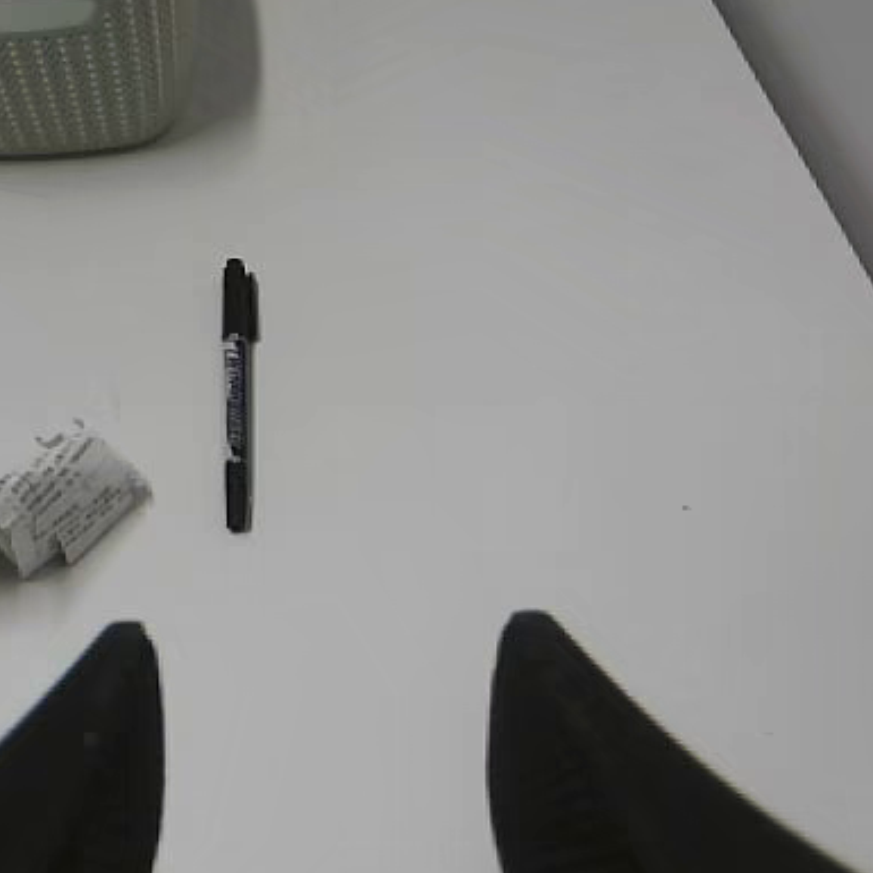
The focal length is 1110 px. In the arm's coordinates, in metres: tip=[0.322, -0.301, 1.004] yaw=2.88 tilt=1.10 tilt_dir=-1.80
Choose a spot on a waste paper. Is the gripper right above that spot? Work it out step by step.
Waste paper: at (44, 506)
Where the gripper would land: below the image
Offset right in the image ≈ -0.101 m
Offset up in the image ≈ 0.170 m
Image right, in the arm's axes = (cos(yaw), sin(yaw)) = (cos(2.88), sin(2.88)) = (-0.966, 0.259)
Image up, in the arm's axes = (-sin(yaw), cos(yaw)) = (-0.259, -0.966)
Move = offset right · image right + offset up · image up = -0.101 · (-0.966, 0.259) + 0.170 · (-0.259, -0.966) = (0.054, -0.190) m
Target = tip + move = (0.322, -0.301) + (0.054, -0.190) = (0.376, -0.491) m
Length of the move = √(0.054² + (-0.190)²) = 0.198 m
Lined up (within 0.02 m)? 0.198 ≥ 0.02, so no
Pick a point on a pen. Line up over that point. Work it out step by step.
Pen: at (236, 391)
Where the gripper would land: below the image
Offset right in the image ≈ -0.043 m
Offset up in the image ≈ 0.241 m
Image right, in the arm's axes = (cos(yaw), sin(yaw)) = (cos(2.88), sin(2.88)) = (-0.966, 0.259)
Image up, in the arm's axes = (-sin(yaw), cos(yaw)) = (-0.259, -0.966)
Move = offset right · image right + offset up · image up = -0.043 · (-0.966, 0.259) + 0.241 · (-0.259, -0.966) = (-0.021, -0.244) m
Target = tip + move = (0.322, -0.301) + (-0.021, -0.244) = (0.301, -0.545) m
Length of the move = √((-0.021)² + (-0.244)²) = 0.245 m
Lined up to begin with (within 0.02 m)? 0.245 ≥ 0.02, so no
